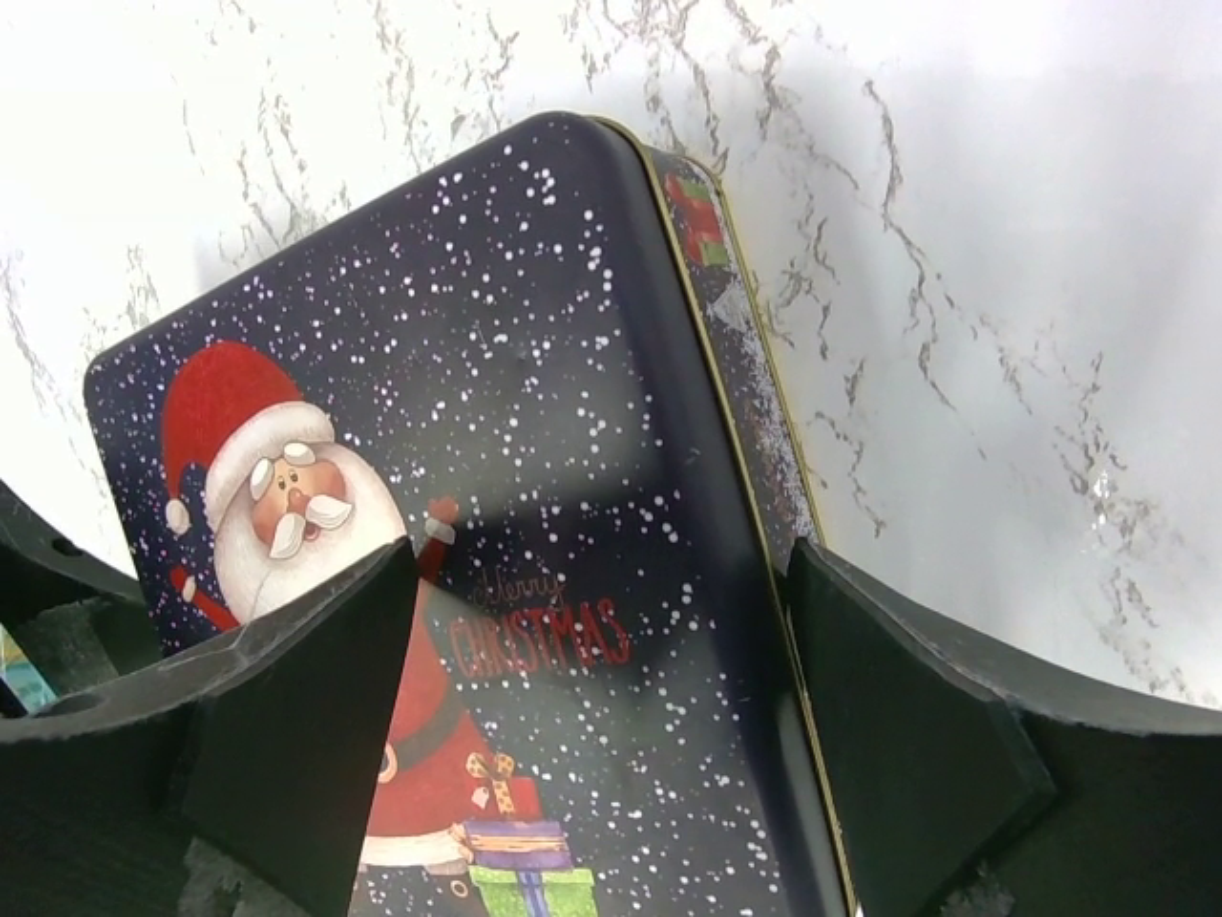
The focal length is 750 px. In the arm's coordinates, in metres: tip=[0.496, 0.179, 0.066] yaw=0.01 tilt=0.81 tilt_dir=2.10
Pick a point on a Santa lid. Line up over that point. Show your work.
Santa lid: pixel (235, 409)
Spot straight below the gripper: (597, 564)
Offset right in the image ≈ -0.086 m
Offset up in the image ≈ 0.028 m
Image right, in the arm's axes = (cos(yaw), sin(yaw)) = (cos(0.01), sin(0.01)) = (1.000, 0.010)
Image up, in the arm's axes = (-sin(yaw), cos(yaw)) = (-0.010, 1.000)
Move = offset right * image right + offset up * image up = -0.086 * (1.000, 0.010) + 0.028 * (-0.010, 1.000) = (-0.086, 0.027) m
New position = tip + move = (0.496, 0.179) + (-0.086, 0.027) = (0.410, 0.206) m
Length of the move = sqrt((-0.086)^2 + 0.027^2) = 0.090 m
Lined up to begin with (within 0.02 m)? 0.090 >= 0.02, so no
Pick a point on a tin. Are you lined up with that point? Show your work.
Tin: pixel (506, 367)
Spot straight below the gripper: (597, 564)
Offset right in the image ≈ -0.011 m
Offset up in the image ≈ 0.039 m
Image right, in the arm's axes = (cos(yaw), sin(yaw)) = (cos(0.01), sin(0.01)) = (1.000, 0.010)
Image up, in the arm's axes = (-sin(yaw), cos(yaw)) = (-0.010, 1.000)
Move = offset right * image right + offset up * image up = -0.011 * (1.000, 0.010) + 0.039 * (-0.010, 1.000) = (-0.011, 0.039) m
New position = tip + move = (0.496, 0.179) + (-0.011, 0.039) = (0.485, 0.218) m
Length of the move = sqrt((-0.011)^2 + 0.039^2) = 0.041 m
Lined up (within 0.02 m)? 0.041 >= 0.02, so no
